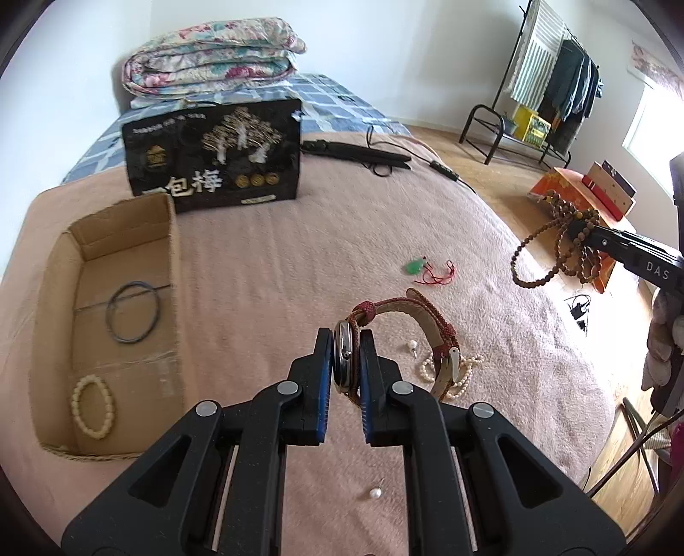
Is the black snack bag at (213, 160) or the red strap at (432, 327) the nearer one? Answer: red strap
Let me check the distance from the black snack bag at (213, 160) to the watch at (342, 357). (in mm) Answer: 295
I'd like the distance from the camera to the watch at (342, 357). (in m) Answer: 0.103
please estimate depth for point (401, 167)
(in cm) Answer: 47.9
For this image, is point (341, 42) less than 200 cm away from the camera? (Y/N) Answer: Y
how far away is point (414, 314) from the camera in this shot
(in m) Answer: 0.119
